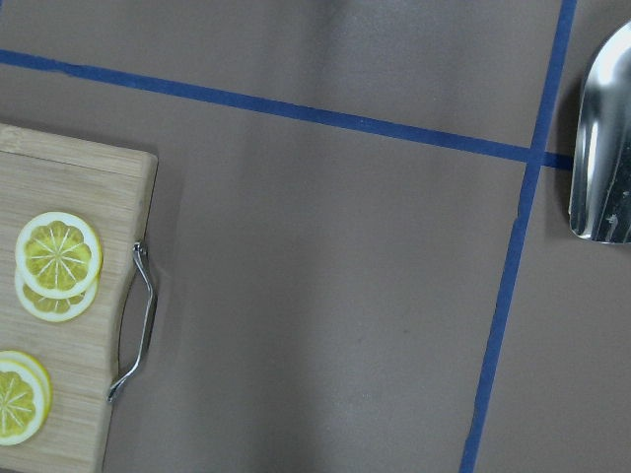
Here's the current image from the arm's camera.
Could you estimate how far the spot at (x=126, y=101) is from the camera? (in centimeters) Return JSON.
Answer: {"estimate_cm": 33.0}
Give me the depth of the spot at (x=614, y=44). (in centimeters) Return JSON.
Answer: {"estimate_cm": 29.9}
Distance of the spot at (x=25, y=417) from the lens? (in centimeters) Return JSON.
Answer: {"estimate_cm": 31.5}
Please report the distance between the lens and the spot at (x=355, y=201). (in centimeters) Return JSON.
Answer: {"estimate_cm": 32.7}
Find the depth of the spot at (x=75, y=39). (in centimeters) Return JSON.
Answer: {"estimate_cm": 33.0}
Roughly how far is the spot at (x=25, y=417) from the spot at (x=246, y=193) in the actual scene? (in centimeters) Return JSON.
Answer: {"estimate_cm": 21.9}
